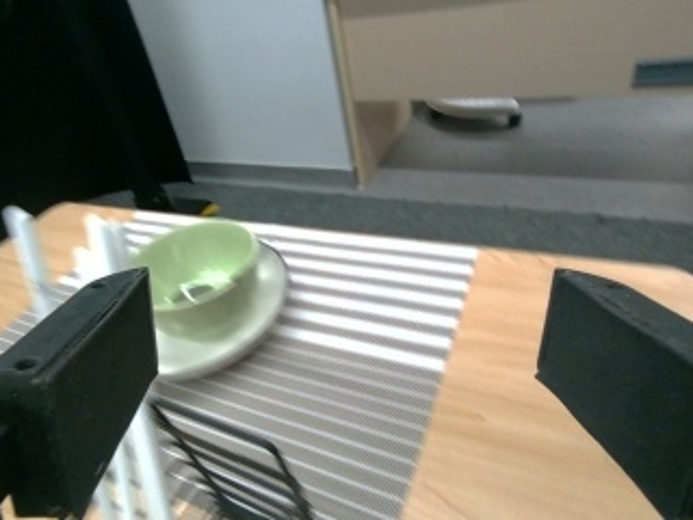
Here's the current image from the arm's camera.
the spot at 213,31 depth (from camera) = 156 centimeters.
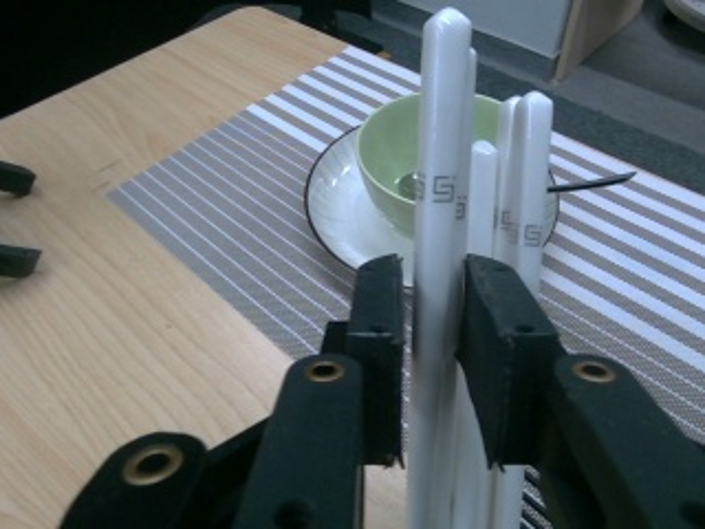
the spot at 40,109 depth (from camera) = 50 centimeters.
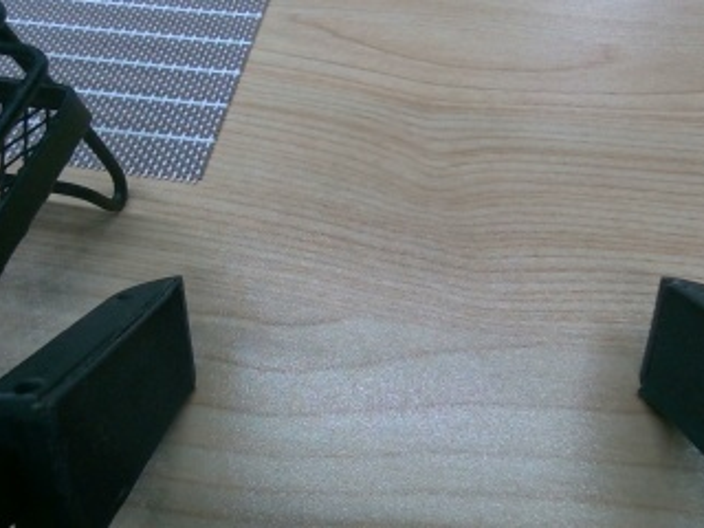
the spot at 403,243 depth (from camera) = 11 centimeters.
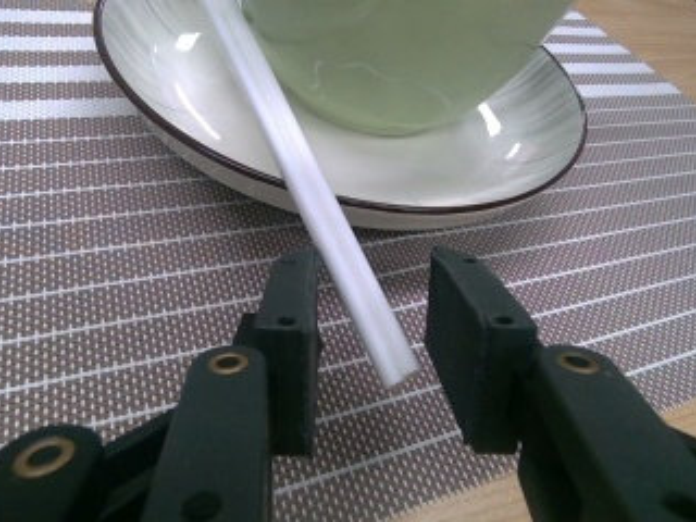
the spot at 470,342 depth (from camera) = 8 centimeters.
